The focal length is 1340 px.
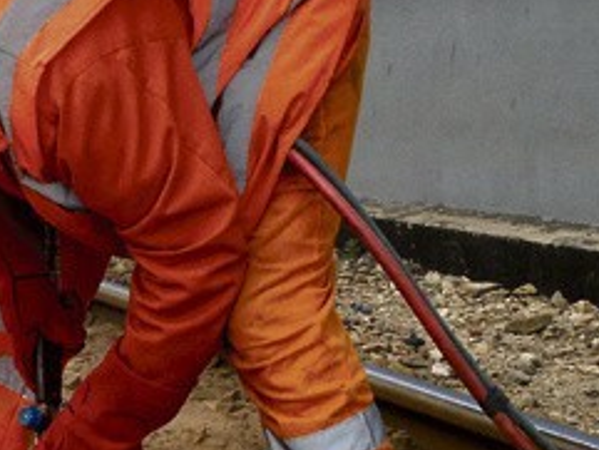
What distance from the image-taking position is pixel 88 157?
2218 millimetres

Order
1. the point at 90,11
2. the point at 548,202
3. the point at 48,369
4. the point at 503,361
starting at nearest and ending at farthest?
the point at 90,11 < the point at 48,369 < the point at 503,361 < the point at 548,202

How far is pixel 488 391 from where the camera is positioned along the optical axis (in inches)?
101

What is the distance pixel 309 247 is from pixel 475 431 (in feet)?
5.09

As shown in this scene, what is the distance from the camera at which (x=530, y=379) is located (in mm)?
5049

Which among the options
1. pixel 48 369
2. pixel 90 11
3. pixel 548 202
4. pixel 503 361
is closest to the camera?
pixel 90 11

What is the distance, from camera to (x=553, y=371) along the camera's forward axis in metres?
5.14

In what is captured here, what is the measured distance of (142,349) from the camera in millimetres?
2424

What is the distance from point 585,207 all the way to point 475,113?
1045 millimetres

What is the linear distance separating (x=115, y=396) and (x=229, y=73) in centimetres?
64

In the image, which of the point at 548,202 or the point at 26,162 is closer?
the point at 26,162

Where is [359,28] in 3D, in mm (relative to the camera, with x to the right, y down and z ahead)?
(115, -389, 2719)

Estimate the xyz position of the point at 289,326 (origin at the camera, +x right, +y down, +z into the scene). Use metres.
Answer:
(-0.02, 0.19, 2.47)

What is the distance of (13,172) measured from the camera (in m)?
2.39

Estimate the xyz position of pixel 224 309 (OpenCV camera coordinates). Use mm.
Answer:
(-134, 152, 2421)

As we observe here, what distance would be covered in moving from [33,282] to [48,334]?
5.0 inches

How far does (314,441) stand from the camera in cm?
247

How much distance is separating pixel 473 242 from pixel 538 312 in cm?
88

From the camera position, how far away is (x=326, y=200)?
2519mm

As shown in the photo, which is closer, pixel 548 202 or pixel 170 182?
pixel 170 182

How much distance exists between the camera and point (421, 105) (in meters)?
8.02

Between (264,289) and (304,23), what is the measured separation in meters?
0.50

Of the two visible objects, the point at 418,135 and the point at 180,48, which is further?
the point at 418,135
